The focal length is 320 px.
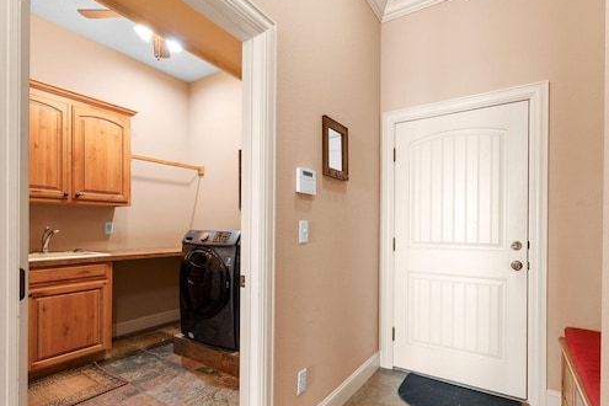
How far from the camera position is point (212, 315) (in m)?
2.52

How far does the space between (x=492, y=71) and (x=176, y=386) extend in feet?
10.3

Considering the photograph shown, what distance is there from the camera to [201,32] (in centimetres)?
188

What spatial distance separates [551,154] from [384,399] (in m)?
1.92

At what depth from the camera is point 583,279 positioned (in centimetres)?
187

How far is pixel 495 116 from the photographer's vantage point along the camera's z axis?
2212mm

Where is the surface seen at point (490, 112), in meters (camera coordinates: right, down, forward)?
(1.29, -0.62, 2.23)

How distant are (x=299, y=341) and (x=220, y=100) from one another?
3.21 m

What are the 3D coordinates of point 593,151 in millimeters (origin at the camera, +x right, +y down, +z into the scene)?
(1733, -299, 1896)

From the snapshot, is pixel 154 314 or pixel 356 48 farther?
pixel 154 314

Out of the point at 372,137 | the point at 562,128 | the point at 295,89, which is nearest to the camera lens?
the point at 295,89

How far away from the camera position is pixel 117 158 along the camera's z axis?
10.3ft

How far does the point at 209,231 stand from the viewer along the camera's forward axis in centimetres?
271

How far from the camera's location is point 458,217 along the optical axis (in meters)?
2.28

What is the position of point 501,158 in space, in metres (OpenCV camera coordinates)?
(1.34, -0.30, 2.17)

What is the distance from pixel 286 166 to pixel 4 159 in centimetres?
103

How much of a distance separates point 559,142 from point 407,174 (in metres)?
0.95

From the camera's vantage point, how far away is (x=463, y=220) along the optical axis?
7.42 feet

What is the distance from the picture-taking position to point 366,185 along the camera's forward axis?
2.42 meters

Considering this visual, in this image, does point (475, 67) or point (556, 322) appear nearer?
point (556, 322)

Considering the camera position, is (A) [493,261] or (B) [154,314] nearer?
(A) [493,261]

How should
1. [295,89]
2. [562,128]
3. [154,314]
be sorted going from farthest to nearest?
[154,314], [562,128], [295,89]

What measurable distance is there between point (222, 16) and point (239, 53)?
845 millimetres
